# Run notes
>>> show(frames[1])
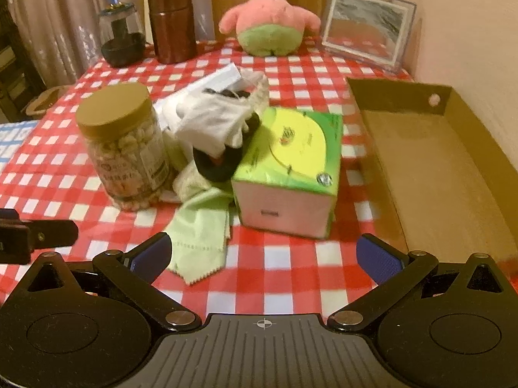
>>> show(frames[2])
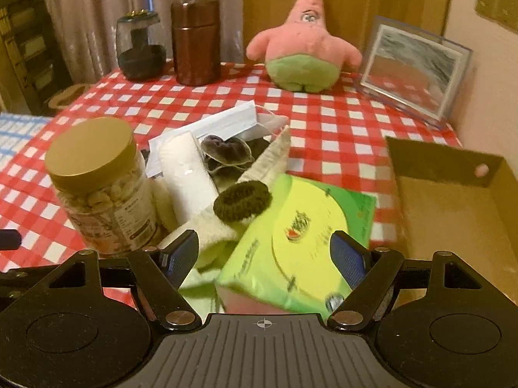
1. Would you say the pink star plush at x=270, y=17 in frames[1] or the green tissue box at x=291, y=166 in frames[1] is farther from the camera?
pink star plush
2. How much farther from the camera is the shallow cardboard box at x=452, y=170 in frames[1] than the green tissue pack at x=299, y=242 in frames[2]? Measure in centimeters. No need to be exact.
16
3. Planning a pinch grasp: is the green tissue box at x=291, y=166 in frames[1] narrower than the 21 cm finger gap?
Yes
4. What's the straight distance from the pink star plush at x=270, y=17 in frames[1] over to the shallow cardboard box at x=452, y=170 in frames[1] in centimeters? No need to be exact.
48
